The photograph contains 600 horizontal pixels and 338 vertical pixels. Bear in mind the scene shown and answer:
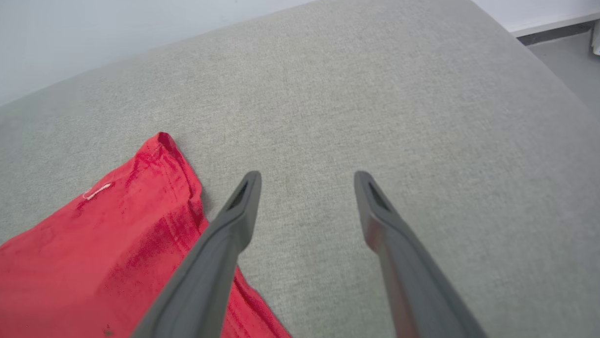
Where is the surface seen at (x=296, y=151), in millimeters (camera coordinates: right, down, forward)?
(-3, -15, 208)

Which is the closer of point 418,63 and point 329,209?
point 329,209

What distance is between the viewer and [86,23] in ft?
1.534

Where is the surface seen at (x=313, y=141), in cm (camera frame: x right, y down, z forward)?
(1.2, -2.4, 21.0)

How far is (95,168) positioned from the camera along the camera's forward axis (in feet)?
0.805

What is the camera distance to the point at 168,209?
0.645 ft

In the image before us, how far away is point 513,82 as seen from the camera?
20.7 cm

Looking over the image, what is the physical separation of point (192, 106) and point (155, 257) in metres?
0.157

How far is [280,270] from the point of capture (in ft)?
0.554

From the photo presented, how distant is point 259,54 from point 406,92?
0.582ft

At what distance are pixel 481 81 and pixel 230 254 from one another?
25.8cm

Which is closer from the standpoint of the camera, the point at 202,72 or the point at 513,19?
the point at 202,72

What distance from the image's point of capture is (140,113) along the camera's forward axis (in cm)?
27.5

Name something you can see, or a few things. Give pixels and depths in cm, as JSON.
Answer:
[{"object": "red cloth", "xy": [89, 245], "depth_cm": 19.9}]

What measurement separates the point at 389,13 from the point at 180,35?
0.443m

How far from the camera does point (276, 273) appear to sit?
16.9cm

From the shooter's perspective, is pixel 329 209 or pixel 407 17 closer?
pixel 329 209

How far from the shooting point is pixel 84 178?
24.1 cm
